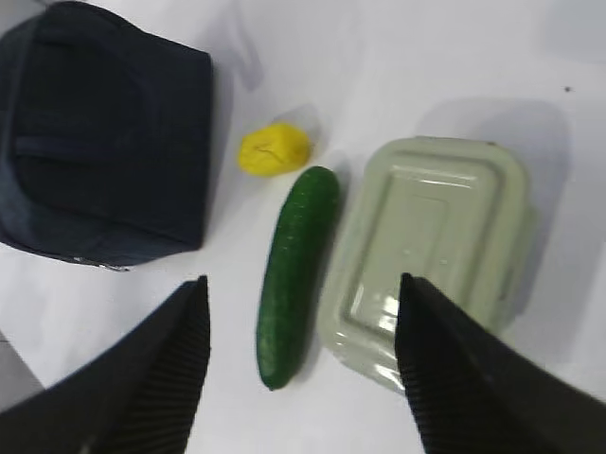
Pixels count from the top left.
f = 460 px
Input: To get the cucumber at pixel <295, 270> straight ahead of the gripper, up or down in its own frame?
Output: down
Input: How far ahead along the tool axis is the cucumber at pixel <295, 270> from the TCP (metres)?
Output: approximately 0.20 metres
